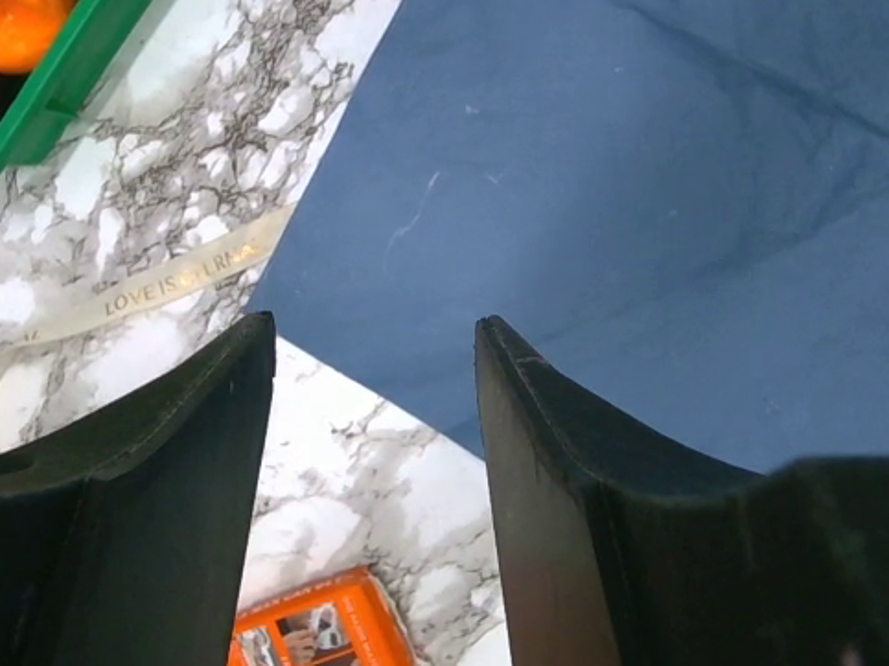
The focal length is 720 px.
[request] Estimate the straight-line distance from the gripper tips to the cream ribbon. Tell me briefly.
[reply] 31.7 centimeters, roughly.
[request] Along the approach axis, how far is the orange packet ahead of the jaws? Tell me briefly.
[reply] Approximately 1.5 centimeters.
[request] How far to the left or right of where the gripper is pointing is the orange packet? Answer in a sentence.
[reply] That's 3.4 centimeters left.
